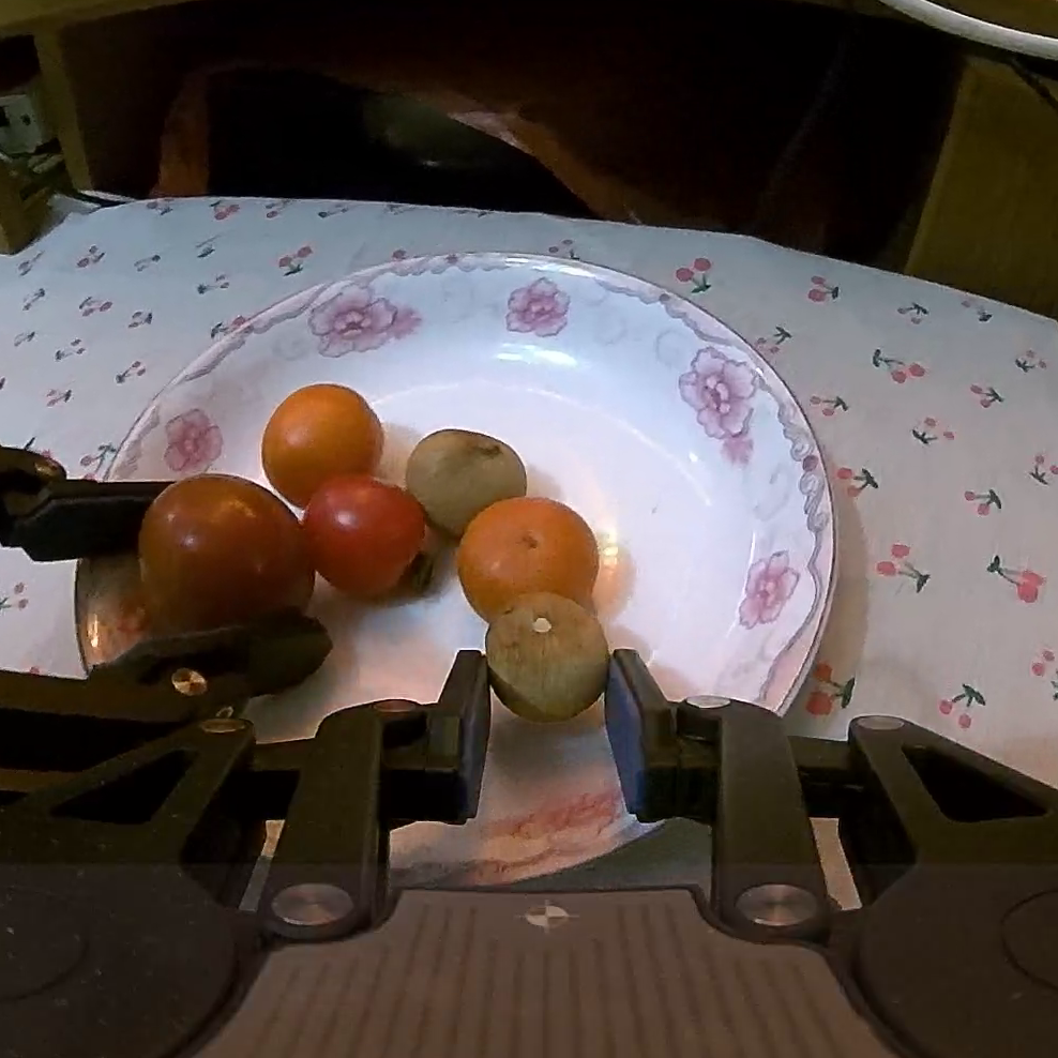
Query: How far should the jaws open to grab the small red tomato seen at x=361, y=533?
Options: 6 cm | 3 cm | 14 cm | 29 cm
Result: 3 cm
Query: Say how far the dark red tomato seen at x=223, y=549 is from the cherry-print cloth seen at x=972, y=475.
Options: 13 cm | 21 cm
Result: 21 cm
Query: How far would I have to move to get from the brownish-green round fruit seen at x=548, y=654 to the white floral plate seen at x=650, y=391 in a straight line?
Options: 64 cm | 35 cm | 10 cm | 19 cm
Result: 10 cm
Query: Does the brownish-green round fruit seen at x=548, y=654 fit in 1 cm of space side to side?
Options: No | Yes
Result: No
